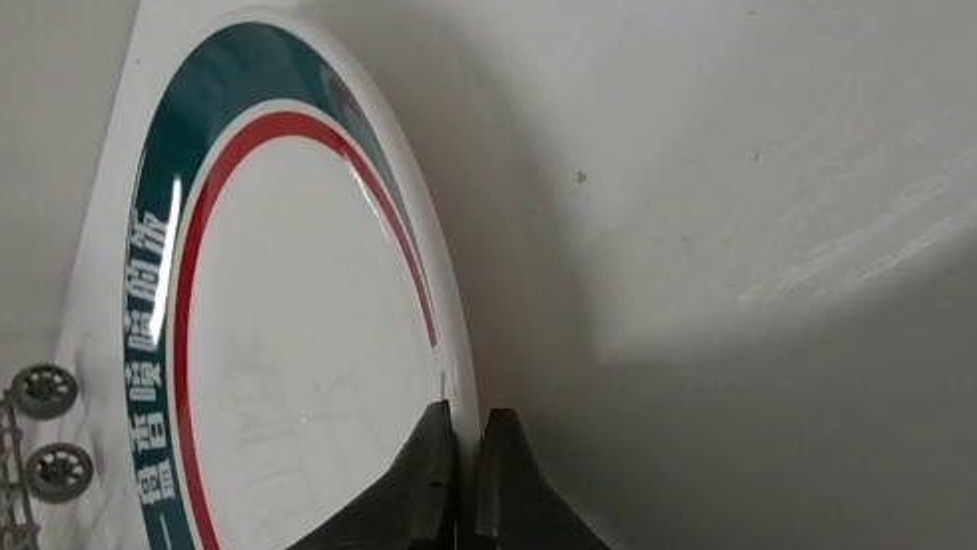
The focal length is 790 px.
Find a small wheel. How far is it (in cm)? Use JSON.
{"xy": [58, 469], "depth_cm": 44.4}
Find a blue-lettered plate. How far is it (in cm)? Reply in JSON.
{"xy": [294, 319], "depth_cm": 21.3}
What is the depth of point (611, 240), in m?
0.127
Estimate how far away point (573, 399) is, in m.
0.138
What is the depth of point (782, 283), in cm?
10.4
